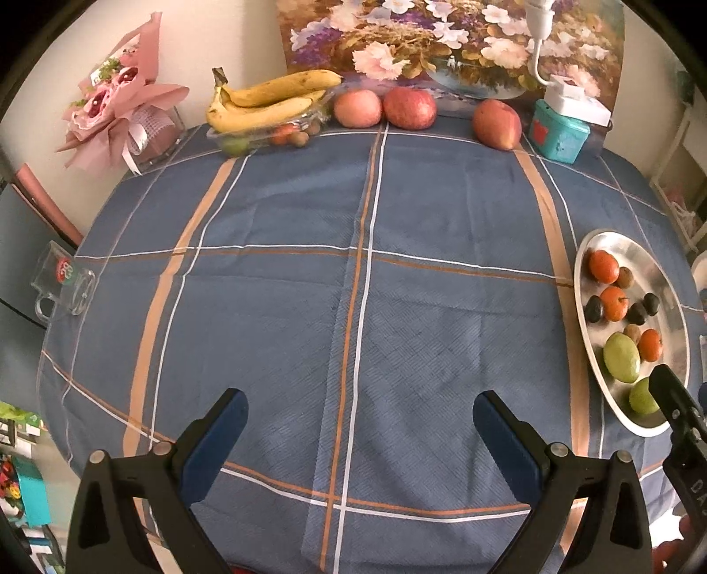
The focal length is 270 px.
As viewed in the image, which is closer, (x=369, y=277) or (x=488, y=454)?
(x=488, y=454)

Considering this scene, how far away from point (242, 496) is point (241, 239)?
0.806ft

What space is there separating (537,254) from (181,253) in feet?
1.277

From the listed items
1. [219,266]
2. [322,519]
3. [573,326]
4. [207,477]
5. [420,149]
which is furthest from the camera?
[420,149]

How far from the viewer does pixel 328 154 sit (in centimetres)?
30.6

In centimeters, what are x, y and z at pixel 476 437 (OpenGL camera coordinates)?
(8.7, -9.3, -16.9)

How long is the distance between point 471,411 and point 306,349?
0.135 metres

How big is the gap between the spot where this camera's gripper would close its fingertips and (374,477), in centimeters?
9.0

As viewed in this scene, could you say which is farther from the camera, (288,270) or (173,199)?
(173,199)

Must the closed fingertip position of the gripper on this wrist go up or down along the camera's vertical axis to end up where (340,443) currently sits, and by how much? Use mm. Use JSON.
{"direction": "down", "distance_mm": 61}

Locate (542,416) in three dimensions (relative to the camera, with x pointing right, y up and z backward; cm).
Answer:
(14.7, -8.5, -16.7)

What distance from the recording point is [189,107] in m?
0.390

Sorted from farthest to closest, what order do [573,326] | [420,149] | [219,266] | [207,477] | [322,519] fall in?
[420,149], [219,266], [573,326], [322,519], [207,477]

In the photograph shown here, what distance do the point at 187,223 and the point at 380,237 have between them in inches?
9.80

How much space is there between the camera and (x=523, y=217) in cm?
24.0

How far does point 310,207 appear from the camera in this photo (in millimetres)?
270

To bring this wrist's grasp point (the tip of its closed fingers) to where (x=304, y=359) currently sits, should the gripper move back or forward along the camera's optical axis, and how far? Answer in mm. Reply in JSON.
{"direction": "forward", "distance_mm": 75}

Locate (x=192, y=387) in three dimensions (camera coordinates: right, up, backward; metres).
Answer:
(-0.147, -0.069, -0.203)

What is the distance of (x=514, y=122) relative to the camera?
25.1 cm

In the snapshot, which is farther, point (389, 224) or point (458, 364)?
point (389, 224)

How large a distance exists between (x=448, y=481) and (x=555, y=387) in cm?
11.7

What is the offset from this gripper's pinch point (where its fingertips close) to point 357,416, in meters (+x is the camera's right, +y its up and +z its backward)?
(0.000, -0.041, -0.054)

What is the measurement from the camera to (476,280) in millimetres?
220

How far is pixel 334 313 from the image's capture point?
219 mm

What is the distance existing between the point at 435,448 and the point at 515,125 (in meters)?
0.388

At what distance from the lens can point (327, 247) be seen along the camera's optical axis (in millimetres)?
246

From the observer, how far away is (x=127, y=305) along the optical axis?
24.8cm
